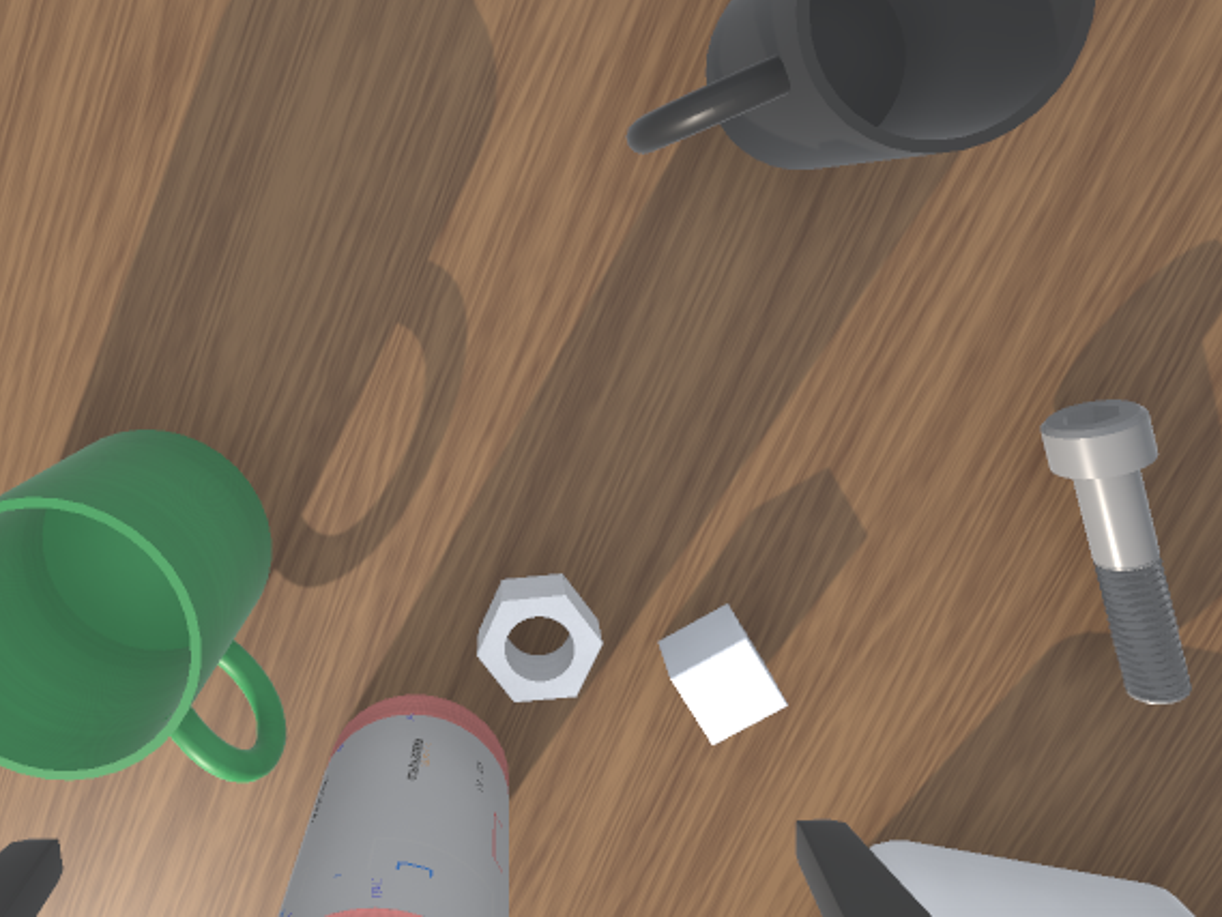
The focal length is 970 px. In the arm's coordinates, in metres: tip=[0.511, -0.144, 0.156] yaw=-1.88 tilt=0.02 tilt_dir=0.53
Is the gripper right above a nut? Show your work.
Nut: at (540, 668)
Going straight down, the gripper lands at: (485, 389)
Offset right in the image ≈ 0.016 m
Offset up in the image ≈ -0.102 m
Image right, in the arm's axes = (cos(yaw), sin(yaw)) = (cos(-1.88), sin(-1.88)) = (-0.304, -0.953)
Image up, in the arm's axes = (-sin(yaw), cos(yaw)) = (0.953, -0.304)
Move = offset right * image right + offset up * image up = 0.016 * (-0.304, -0.953) + (-0.102) * (0.953, -0.304) = (-0.102, 0.016) m
Goal = tip + move = (0.511, -0.144) + (-0.102, 0.016) = (0.409, -0.128) m
Distance to move = sqrt((-0.102)^2 + 0.016^2) = 0.103 m
Lined up (within 0.02 m)? 0.103 >= 0.02, so no
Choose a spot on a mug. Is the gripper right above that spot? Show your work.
Mug: at (95, 617)
Going straight down, the gripper lands at: (485, 389)
Offset right in the image ≈ -0.150 m
Offset up in the image ≈ -0.079 m
Image right, in the arm's axes = (cos(yaw), sin(yaw)) = (cos(-1.88), sin(-1.88)) = (-0.304, -0.953)
Image up, in the arm's axes = (-sin(yaw), cos(yaw)) = (0.953, -0.304)
Move = offset right * image right + offset up * image up = -0.150 * (-0.304, -0.953) + (-0.079) * (0.953, -0.304) = (-0.030, 0.167) m
Goal = tip + move = (0.511, -0.144) + (-0.030, 0.167) = (0.481, 0.023) m
Distance to move = sqrt((-0.030)^2 + 0.167^2) = 0.170 m
Lined up (within 0.02 m)? 0.170 >= 0.02, so no
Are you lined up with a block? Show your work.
Block: at (720, 675)
Going straight down, the gripper lands at: (485, 389)
Offset right in the image ≈ 0.076 m
Offset up in the image ≈ -0.097 m
Image right, in the arm's axes = (cos(yaw), sin(yaw)) = (cos(-1.88), sin(-1.88)) = (-0.304, -0.953)
Image up, in the arm's axes = (-sin(yaw), cos(yaw)) = (0.953, -0.304)
Move = offset right * image right + offset up * image up = 0.076 * (-0.304, -0.953) + (-0.097) * (0.953, -0.304) = (-0.116, -0.043) m
Goal = tip + move = (0.511, -0.144) + (-0.116, -0.043) = (0.395, -0.187) m
Distance to move = sqrt((-0.116)^2 + (-0.043)^2) = 0.124 m
Lined up (within 0.02 m)? 0.124 >= 0.02, so no
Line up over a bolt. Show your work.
Bolt: at (1122, 537)
Going straight down, the gripper lands at: (485, 389)
Offset right in the image ≈ 0.210 m
Offset up in the image ≈ -0.055 m
Image right, in the arm's axes = (cos(yaw), sin(yaw)) = (cos(-1.88), sin(-1.88)) = (-0.304, -0.953)
Image up, in the arm's axes = (-sin(yaw), cos(yaw)) = (0.953, -0.304)
Move = offset right * image right + offset up * image up = 0.210 * (-0.304, -0.953) + (-0.055) * (0.953, -0.304) = (-0.116, -0.183) m
Goal = tip + move = (0.511, -0.144) + (-0.116, -0.183) = (0.395, -0.327) m
Distance to move = sqrt((-0.116)^2 + (-0.183)^2) = 0.217 m
Lined up before moving (within 0.02 m)? 0.217 >= 0.02, so no
